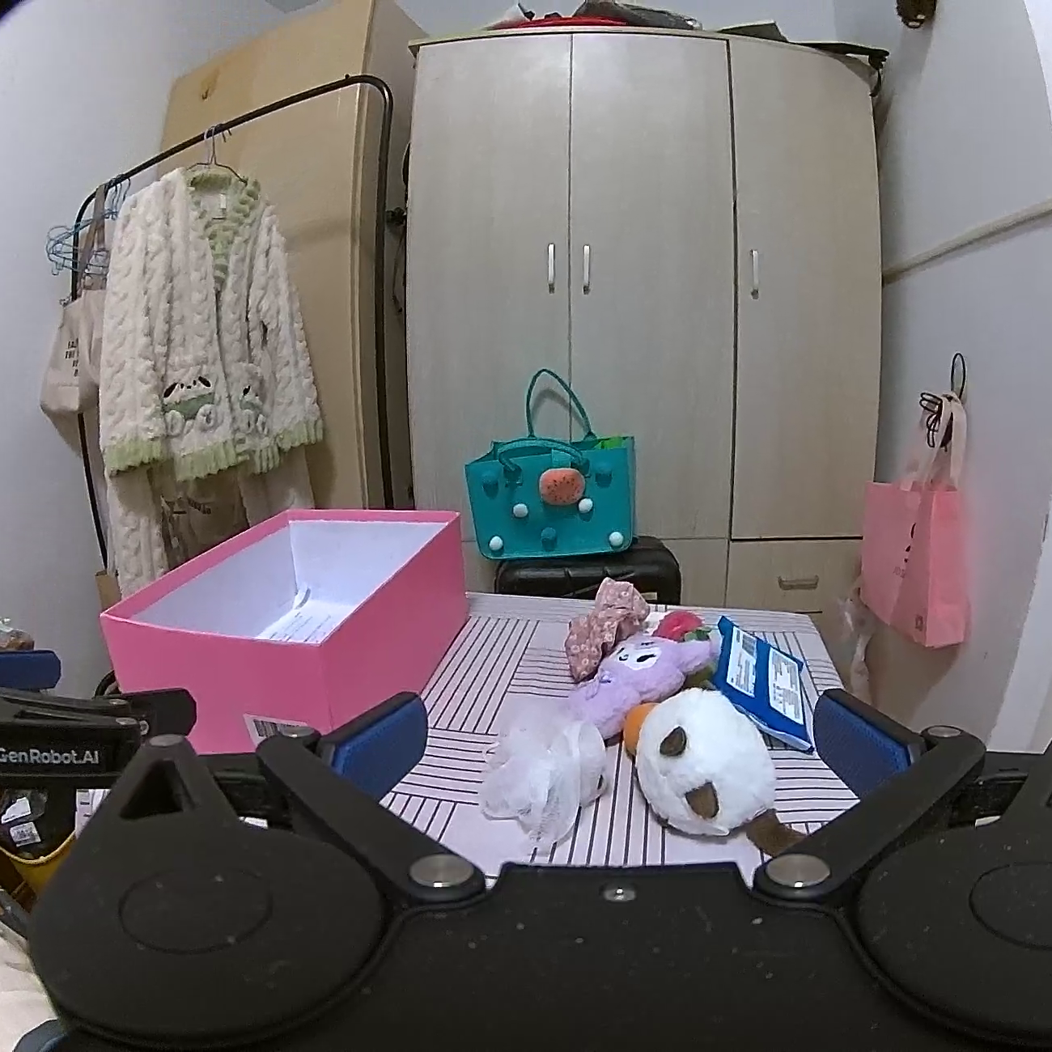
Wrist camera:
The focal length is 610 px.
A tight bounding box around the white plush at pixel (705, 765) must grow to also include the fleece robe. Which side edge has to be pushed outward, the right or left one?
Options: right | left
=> left
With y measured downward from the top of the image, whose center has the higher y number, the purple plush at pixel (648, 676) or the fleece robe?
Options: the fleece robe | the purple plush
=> the purple plush
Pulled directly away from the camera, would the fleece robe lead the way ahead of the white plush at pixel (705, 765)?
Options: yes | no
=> yes
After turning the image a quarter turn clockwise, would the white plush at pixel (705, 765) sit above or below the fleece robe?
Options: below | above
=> below
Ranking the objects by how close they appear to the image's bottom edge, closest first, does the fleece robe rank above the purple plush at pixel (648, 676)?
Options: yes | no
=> no
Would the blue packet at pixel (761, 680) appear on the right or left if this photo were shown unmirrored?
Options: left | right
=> right
